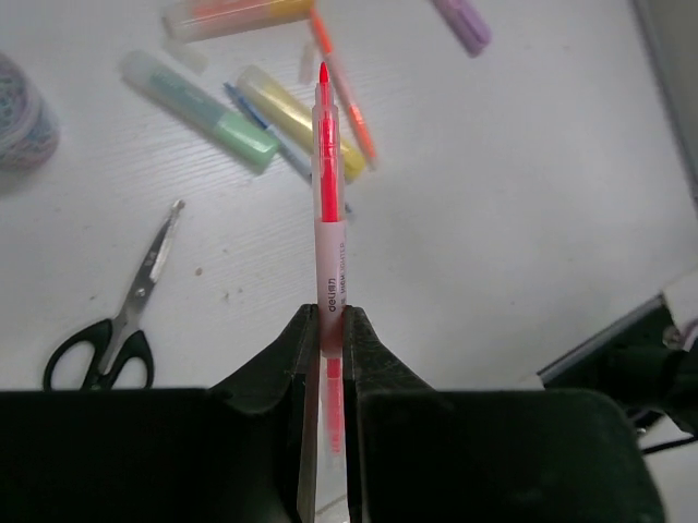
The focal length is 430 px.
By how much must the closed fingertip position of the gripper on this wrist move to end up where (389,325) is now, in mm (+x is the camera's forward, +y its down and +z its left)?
(214, 33, -38)

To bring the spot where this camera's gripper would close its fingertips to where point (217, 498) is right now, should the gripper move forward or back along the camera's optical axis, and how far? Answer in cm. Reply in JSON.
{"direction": "back", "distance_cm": 10.7}

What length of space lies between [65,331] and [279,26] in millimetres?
281

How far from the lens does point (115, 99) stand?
0.300m

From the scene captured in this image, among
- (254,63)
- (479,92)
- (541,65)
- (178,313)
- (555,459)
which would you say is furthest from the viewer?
(541,65)

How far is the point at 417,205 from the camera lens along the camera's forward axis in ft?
1.250

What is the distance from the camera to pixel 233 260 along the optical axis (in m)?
0.321

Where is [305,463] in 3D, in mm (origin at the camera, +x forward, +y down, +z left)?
(84, 39, 9)

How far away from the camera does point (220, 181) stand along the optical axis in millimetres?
322

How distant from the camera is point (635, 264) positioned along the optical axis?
0.476m

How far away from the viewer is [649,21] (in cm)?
51.7

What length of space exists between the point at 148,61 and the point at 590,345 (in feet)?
1.566

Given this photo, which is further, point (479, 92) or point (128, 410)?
point (479, 92)

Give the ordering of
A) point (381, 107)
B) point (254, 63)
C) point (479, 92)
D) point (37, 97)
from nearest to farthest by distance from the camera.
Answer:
point (37, 97), point (254, 63), point (381, 107), point (479, 92)

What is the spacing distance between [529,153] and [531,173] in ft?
0.070

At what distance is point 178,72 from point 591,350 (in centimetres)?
46.0

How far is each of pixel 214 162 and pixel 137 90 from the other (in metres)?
0.072

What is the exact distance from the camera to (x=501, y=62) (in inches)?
16.80

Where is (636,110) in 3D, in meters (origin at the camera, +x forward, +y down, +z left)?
(0.495, -0.184, -0.334)

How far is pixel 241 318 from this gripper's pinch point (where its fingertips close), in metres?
0.189

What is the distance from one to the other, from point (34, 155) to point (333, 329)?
0.832 ft

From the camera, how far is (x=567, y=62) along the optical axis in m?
0.460

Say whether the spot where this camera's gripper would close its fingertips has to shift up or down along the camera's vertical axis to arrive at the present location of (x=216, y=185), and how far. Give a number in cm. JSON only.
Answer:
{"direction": "up", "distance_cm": 7.8}

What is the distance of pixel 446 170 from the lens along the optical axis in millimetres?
395

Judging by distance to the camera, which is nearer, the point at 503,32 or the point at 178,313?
the point at 178,313

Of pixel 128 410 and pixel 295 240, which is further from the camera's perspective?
pixel 295 240

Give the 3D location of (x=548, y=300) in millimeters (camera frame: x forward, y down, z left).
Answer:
(428, 33, -197)
